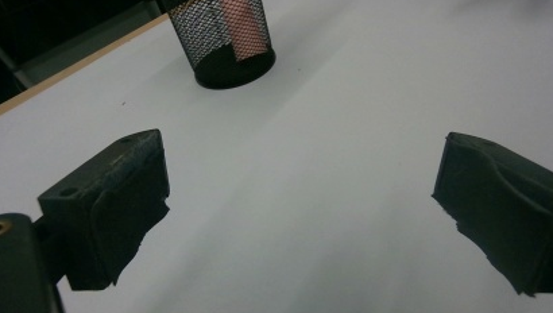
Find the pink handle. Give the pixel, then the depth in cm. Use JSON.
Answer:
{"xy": [239, 23], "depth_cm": 24.7}

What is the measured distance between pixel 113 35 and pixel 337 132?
180.6cm

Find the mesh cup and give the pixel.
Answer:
(225, 39)

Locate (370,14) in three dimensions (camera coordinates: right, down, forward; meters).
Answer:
(0.105, -0.159, 0.323)

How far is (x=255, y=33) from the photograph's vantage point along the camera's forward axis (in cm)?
25.9

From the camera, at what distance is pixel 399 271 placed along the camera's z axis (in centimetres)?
13.1

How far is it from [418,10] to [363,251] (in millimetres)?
284

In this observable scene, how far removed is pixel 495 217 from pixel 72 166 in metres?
0.272

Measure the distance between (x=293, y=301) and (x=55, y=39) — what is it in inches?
71.74

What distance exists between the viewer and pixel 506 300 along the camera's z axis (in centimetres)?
11.5

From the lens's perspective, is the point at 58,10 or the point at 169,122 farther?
the point at 58,10

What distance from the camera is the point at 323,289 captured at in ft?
0.434

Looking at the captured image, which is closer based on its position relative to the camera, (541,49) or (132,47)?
(541,49)

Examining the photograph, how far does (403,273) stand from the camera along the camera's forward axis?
0.130 m

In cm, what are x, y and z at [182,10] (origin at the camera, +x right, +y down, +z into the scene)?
(-7.4, -11.6, 23.1)

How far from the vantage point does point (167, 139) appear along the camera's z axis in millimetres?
235

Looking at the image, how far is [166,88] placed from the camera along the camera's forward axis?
29.5 centimetres

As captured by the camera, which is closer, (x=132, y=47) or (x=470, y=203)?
(x=470, y=203)

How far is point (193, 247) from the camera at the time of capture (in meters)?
0.161
